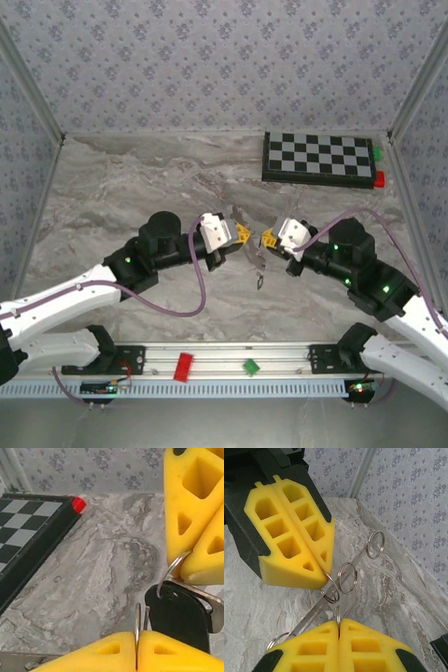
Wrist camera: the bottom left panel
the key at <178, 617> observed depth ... 11.9 centimetres
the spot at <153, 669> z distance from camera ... 7.3 centimetres
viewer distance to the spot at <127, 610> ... 48.0 centimetres
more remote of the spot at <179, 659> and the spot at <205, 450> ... the spot at <205, 450>
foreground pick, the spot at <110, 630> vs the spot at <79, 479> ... the spot at <110, 630>
